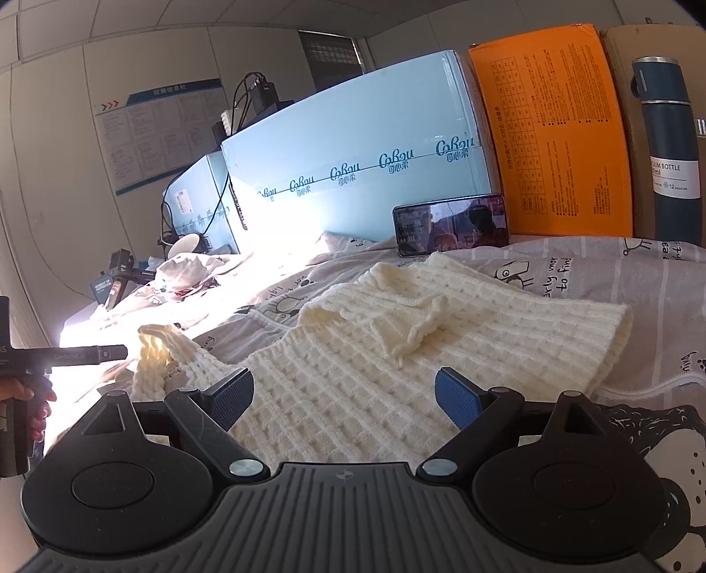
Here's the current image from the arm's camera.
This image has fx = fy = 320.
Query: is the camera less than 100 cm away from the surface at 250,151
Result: yes
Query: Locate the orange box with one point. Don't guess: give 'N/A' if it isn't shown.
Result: 556,132
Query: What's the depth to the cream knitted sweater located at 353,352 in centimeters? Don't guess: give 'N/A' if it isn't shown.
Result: about 24.0 cm
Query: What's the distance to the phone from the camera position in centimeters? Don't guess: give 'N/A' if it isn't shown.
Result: about 42.4 cm
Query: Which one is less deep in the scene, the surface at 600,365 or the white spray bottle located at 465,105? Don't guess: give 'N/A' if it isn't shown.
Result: N/A
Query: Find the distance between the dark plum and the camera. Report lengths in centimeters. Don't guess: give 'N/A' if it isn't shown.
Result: N/A
